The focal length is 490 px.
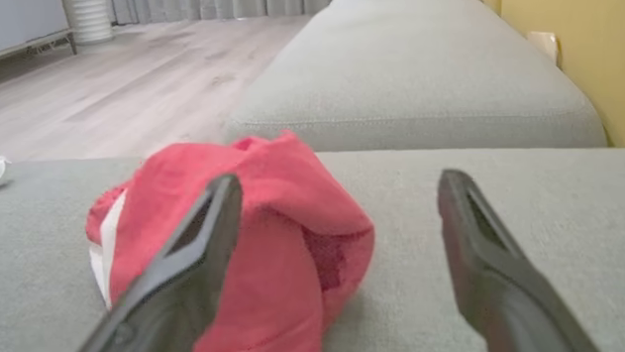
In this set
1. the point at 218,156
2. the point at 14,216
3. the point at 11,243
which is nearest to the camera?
the point at 218,156

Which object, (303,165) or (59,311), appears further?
(59,311)

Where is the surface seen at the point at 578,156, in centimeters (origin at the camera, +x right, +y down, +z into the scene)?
(24.1, -1.8, 42.9)

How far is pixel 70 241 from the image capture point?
1.216 feet

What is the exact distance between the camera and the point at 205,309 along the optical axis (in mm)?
87

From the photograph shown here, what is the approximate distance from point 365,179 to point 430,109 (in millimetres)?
301

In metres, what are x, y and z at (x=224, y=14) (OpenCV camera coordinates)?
(-0.726, -1.332, 3.978)

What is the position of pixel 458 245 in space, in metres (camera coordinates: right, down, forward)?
(0.027, 0.013, 0.089)

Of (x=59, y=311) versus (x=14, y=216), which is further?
(x=14, y=216)

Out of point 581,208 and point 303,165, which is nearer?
point 303,165

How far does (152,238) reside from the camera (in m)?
0.227

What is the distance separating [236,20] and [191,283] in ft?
13.053

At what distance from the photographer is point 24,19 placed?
2.660m

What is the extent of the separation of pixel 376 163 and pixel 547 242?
0.575ft

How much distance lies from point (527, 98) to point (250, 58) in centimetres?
210.6

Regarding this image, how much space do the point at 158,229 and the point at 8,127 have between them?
6.628 feet

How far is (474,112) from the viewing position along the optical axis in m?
0.660

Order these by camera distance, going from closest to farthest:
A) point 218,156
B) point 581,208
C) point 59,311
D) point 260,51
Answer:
point 218,156
point 59,311
point 581,208
point 260,51

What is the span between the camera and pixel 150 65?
2.639m

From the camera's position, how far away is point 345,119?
687 millimetres

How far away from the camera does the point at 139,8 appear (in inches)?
159.86

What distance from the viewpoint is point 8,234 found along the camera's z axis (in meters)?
0.391

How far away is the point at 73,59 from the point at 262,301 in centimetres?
319.2
